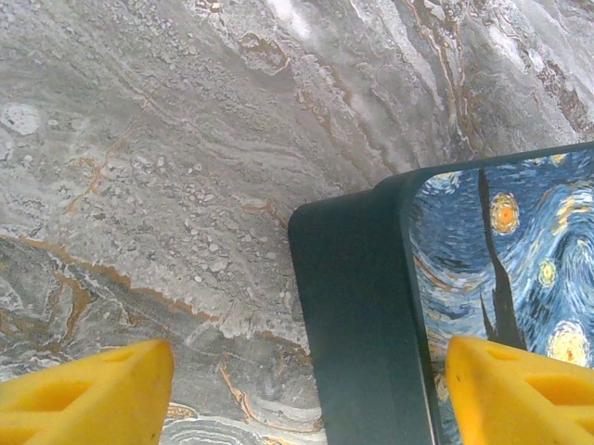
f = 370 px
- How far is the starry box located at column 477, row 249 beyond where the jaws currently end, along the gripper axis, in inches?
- 1.0 in
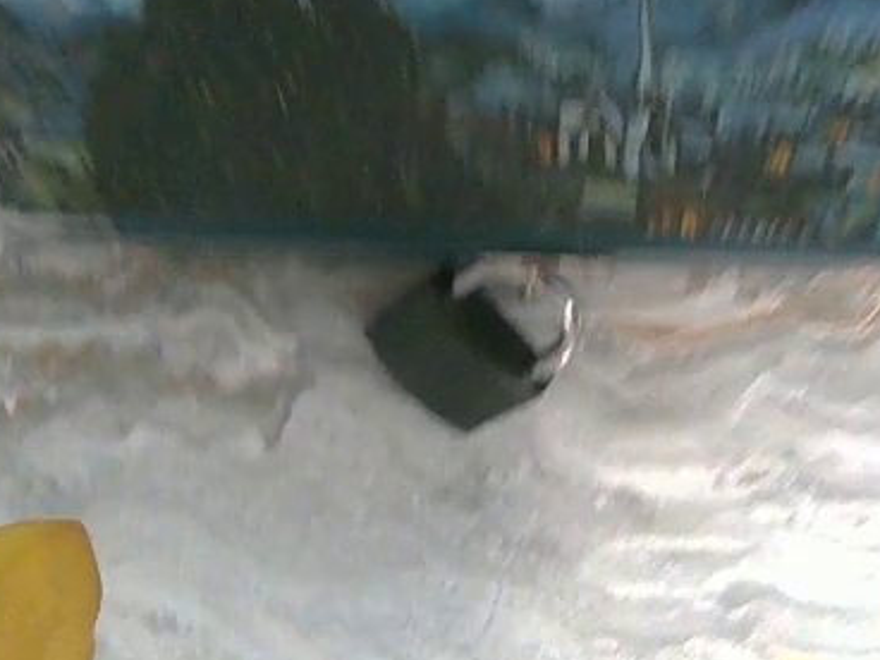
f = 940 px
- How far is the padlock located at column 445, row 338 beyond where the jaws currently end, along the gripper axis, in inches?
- 3.6 in
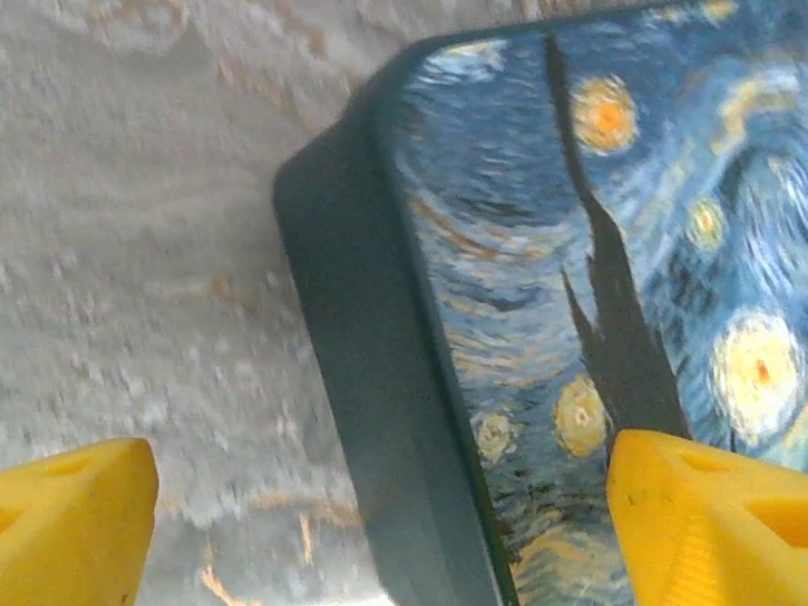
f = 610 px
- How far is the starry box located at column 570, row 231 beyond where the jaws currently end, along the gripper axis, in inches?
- 0.7 in
